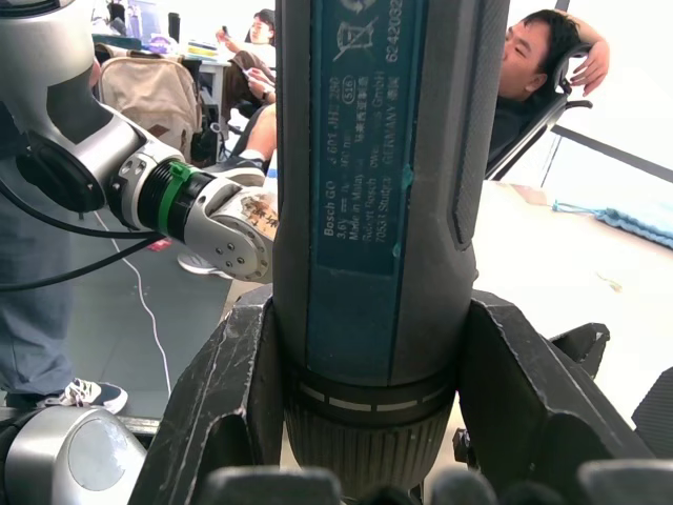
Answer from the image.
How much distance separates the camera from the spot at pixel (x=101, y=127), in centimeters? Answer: Roughly 28.5cm
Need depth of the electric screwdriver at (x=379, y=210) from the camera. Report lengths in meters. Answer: Roughly 0.063m
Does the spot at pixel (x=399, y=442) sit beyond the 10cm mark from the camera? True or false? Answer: False
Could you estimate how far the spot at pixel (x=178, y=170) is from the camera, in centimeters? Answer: Roughly 28.8cm
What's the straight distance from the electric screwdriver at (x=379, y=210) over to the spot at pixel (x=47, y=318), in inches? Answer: Roughly 40.0in
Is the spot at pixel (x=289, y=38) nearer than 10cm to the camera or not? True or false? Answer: True
